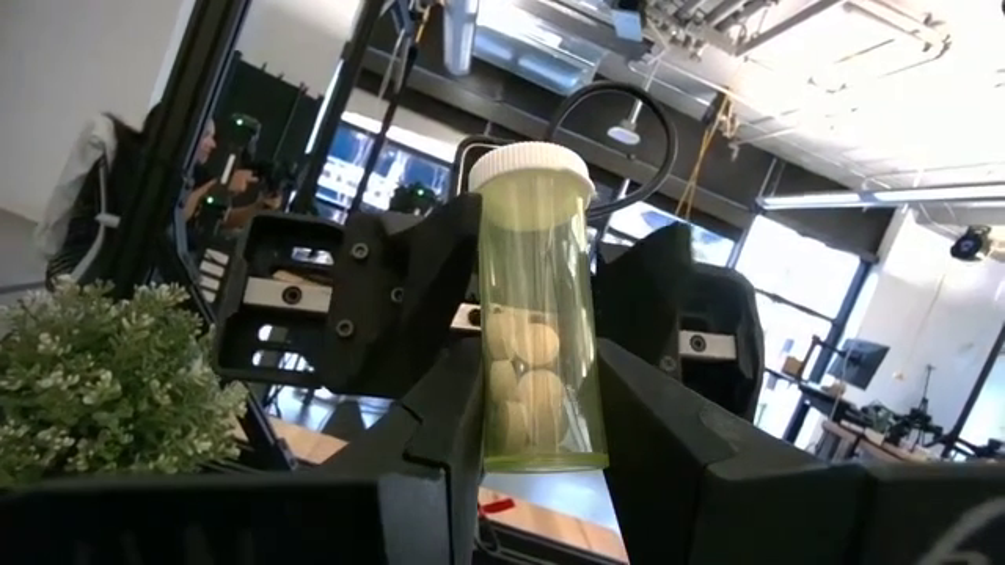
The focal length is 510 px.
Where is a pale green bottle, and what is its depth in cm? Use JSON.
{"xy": [537, 314], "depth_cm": 9.1}
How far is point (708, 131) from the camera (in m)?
3.941
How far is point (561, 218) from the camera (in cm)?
9.6
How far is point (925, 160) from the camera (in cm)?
334.5
